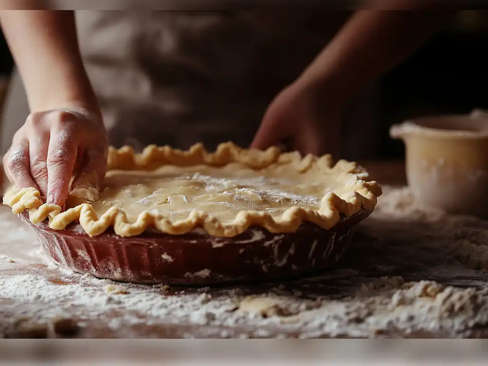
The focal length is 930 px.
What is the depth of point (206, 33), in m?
0.928
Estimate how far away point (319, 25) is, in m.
0.954
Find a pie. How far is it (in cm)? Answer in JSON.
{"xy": [207, 191], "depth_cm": 67.4}
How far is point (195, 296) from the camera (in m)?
0.583
